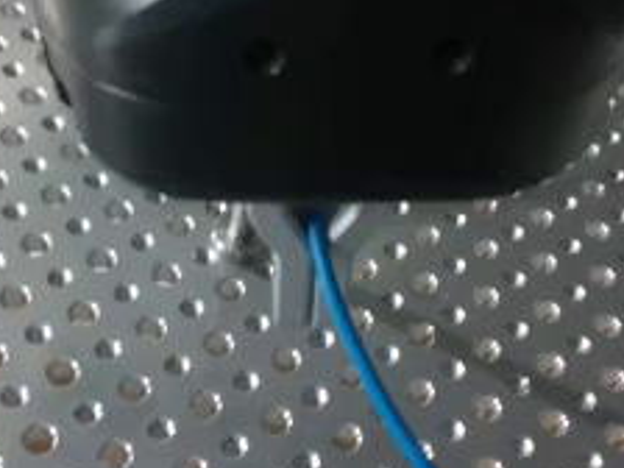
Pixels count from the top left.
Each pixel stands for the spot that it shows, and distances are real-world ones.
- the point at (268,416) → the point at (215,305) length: 3.8 cm
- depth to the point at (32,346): 22.9 cm
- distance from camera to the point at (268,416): 23.4 cm
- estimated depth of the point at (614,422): 25.7 cm
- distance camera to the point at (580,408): 25.8 cm
